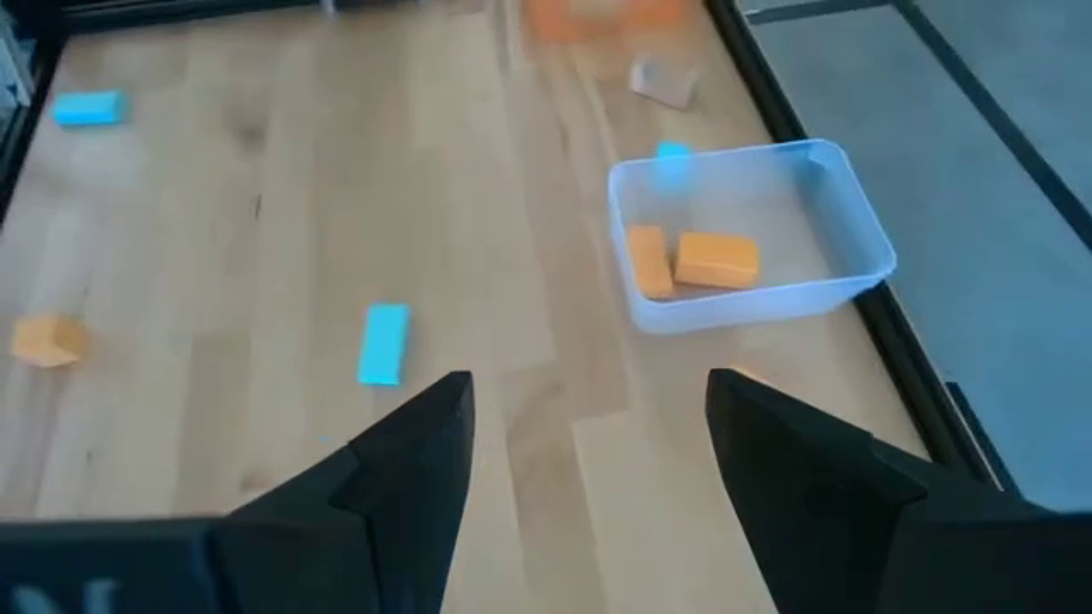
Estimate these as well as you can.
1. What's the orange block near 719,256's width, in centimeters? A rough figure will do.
Around 4 cm
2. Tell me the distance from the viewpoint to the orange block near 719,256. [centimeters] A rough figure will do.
Around 44 cm
